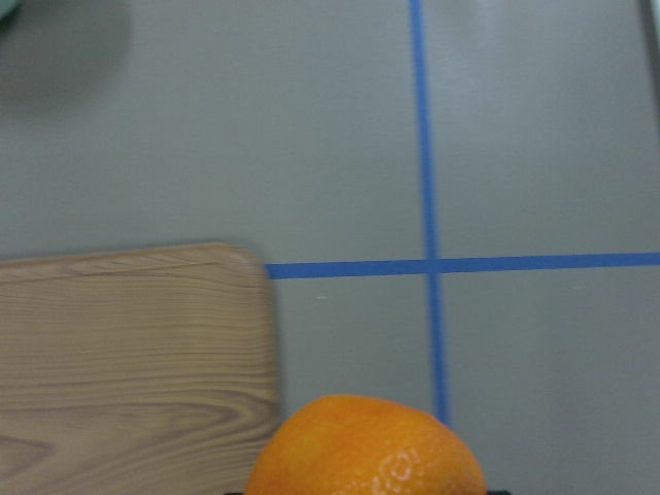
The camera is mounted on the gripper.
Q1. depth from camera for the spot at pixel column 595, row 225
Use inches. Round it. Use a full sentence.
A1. The camera is separated from the spot at pixel column 595, row 225 by 14 inches.

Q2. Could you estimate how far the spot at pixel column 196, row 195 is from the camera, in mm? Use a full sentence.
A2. The camera is separated from the spot at pixel column 196, row 195 by 317 millimeters.

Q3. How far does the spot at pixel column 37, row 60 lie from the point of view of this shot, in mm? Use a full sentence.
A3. Relative to the camera, the spot at pixel column 37, row 60 sits at a depth of 315 millimeters.

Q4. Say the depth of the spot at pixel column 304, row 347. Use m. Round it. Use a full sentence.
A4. In camera coordinates, the spot at pixel column 304, row 347 has a depth of 0.31 meters.

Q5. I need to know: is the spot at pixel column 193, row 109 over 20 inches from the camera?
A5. no

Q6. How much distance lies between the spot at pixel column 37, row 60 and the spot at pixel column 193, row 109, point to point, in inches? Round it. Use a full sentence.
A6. The distance of the spot at pixel column 37, row 60 from the spot at pixel column 193, row 109 is about 4 inches.

